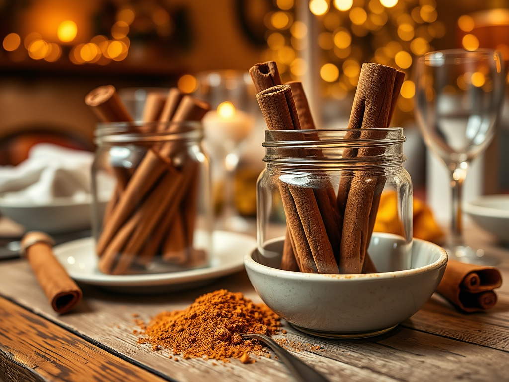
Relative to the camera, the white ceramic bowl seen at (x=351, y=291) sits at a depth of 33.0 centimetres.
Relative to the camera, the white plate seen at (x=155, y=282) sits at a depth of 42.5 centimetres.
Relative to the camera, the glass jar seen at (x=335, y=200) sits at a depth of 36.1 centimetres.
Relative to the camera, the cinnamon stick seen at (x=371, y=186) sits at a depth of 35.3 centimetres.
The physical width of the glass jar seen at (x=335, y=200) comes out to 7.1 centimetres.
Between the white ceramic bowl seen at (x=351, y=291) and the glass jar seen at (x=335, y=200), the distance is 4.9 centimetres.
